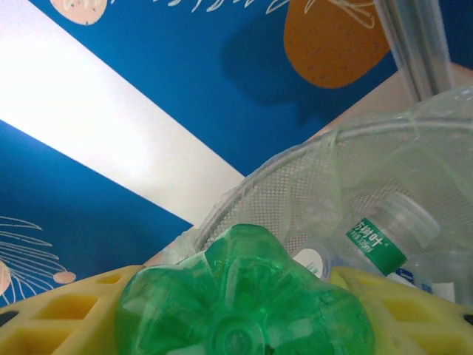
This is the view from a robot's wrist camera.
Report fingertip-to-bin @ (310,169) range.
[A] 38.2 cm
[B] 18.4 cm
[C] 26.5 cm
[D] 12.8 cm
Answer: [D] 12.8 cm
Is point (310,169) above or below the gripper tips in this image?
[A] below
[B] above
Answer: [B] above
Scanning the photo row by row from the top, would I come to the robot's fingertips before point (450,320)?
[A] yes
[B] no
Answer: [A] yes
